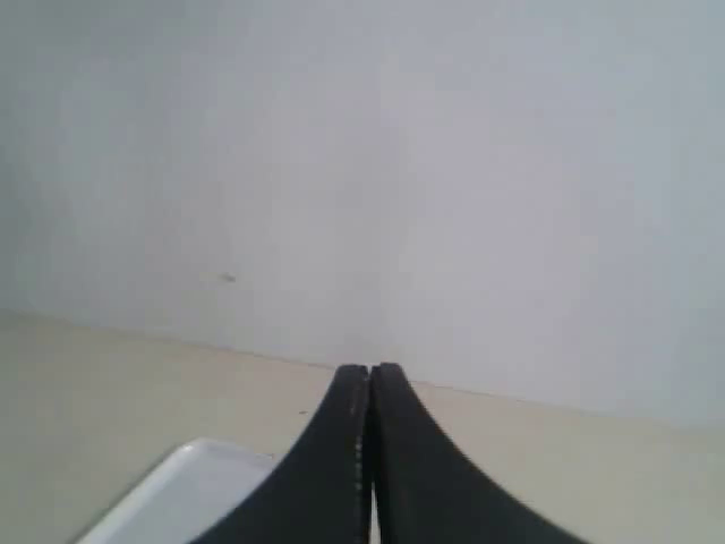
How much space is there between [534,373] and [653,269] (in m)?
0.20

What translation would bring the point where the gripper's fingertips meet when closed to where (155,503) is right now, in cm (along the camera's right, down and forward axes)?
(-20.2, 21.4, 43.1)

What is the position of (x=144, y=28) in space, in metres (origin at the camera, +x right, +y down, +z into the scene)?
(-0.282, -0.289, 0.736)

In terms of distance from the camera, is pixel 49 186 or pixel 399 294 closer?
pixel 399 294

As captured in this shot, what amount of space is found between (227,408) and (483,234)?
0.39 m

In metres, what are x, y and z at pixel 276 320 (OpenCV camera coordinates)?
(-0.125, 0.104, 0.834)

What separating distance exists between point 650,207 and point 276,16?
0.48 m

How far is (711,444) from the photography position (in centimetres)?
65.7

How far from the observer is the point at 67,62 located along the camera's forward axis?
792 mm

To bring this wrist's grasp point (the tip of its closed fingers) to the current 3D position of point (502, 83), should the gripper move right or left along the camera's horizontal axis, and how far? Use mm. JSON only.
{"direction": "right", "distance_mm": 153}

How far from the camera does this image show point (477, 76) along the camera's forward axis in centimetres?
62.0

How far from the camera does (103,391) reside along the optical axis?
2.421 ft

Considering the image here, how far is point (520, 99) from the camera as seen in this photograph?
0.61 m

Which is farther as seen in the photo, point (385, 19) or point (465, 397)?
point (465, 397)

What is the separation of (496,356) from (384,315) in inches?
6.20

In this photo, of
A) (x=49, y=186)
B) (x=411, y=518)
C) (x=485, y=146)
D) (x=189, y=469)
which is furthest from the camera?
(x=49, y=186)

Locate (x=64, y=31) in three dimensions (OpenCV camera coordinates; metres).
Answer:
(-0.407, -0.301, 0.775)

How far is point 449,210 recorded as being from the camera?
2.247 feet

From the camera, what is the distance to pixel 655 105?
0.57 metres

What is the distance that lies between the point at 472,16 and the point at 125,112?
493 millimetres

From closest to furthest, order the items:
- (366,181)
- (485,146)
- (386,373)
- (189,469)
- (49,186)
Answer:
(386,373)
(189,469)
(485,146)
(366,181)
(49,186)

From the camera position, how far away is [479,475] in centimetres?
7.6

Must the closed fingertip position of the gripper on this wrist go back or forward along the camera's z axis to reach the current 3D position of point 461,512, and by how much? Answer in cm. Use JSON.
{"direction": "back", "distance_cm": 5.4}

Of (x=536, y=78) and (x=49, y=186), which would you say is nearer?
(x=536, y=78)

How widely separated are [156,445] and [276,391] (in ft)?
0.53

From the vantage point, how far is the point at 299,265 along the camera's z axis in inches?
30.99

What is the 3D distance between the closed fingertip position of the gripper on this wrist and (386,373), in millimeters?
13
